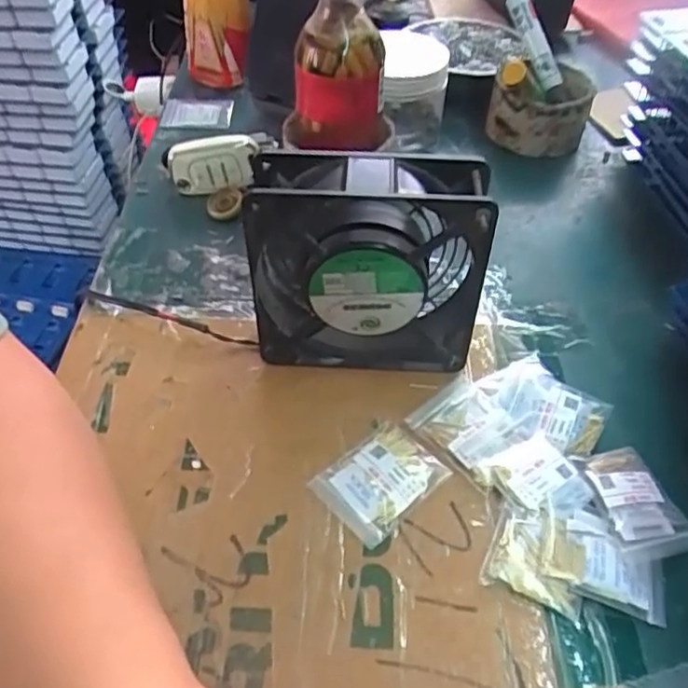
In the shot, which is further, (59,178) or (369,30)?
(59,178)

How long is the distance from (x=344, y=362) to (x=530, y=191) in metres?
0.234

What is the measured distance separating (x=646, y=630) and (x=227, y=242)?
341 mm

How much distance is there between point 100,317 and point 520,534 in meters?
0.281

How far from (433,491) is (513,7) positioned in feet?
1.353

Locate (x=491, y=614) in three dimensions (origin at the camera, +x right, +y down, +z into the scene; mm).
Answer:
(66, 120, 286)

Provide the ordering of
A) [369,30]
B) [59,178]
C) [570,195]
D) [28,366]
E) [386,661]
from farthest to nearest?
[59,178]
[570,195]
[369,30]
[28,366]
[386,661]

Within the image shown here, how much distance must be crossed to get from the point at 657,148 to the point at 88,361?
450 millimetres

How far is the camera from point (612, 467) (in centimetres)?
33.0

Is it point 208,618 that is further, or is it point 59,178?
point 59,178

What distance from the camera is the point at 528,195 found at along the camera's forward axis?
1.658ft

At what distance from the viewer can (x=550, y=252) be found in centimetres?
46.3

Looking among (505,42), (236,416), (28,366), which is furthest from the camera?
(505,42)

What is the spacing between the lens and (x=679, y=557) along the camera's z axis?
1.000ft

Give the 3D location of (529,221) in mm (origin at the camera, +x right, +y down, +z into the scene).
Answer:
(139, -92, 482)

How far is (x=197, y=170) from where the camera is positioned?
0.477 metres

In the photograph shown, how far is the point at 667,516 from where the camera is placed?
0.316m

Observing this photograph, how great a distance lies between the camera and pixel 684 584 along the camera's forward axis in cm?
29.5

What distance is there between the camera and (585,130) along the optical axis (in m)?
0.521

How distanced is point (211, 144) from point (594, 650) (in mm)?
396

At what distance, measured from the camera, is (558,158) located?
0.527m

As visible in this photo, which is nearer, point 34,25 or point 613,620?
point 613,620

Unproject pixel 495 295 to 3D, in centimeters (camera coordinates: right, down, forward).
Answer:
(10.1, -3.3, 42.7)
